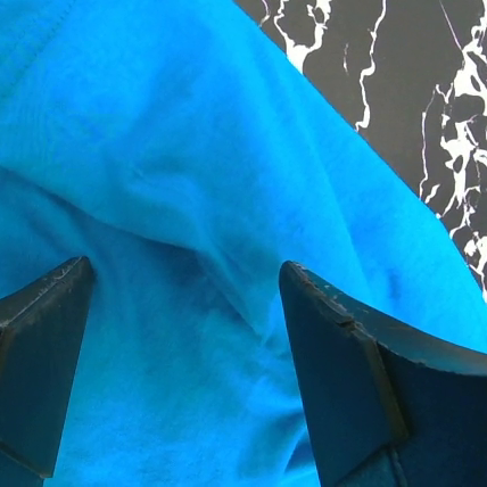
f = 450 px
Determine whether the cloth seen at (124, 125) is within 28 mm of the end-effector fingertips. Write 1 for yes and 0 for no. -> 0
